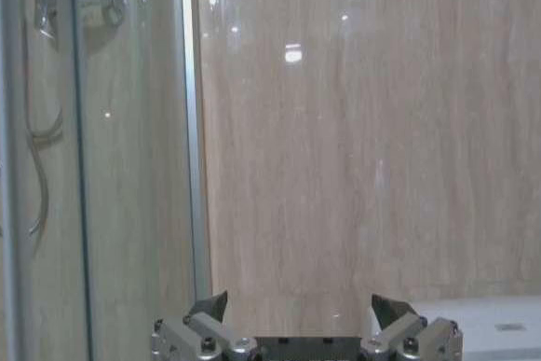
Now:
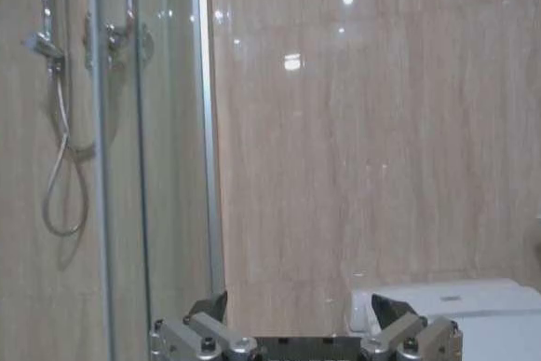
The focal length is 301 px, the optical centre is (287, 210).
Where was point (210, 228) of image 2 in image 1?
[194, 229]
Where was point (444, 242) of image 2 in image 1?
[482, 246]
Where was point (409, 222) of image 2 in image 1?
[438, 222]
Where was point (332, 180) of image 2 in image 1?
[344, 171]
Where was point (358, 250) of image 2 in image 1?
[376, 256]
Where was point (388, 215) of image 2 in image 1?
[413, 213]
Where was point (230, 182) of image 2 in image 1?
[219, 173]
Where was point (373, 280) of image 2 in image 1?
[394, 293]
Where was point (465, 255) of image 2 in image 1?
[508, 263]
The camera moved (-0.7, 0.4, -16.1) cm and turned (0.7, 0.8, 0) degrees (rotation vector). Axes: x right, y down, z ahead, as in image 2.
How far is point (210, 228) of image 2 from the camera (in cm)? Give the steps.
Same point in image 1: (194, 229)
Lens distortion: small
Corrected for the turn = (194, 229) rotated by (-0.7, -0.8, 0) degrees = (189, 233)
Shift in x = 189 - 210 = -21 px
Pixels from centre = 189 - 287 = -98 px
Depth = (focal length · move right - pixels from centre · move ahead) / shift = (301 · (-0.7) - (-98) · (-16.1)) / (-21) = (-210.7 - 1577.8) / (-21) = -1788.5 / (-21) = 85.2 cm
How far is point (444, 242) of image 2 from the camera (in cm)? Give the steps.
Same point in image 1: (482, 246)
Lens distortion: small, but non-square pixels can throw off triangulation
Depth ≈ 85.7 cm
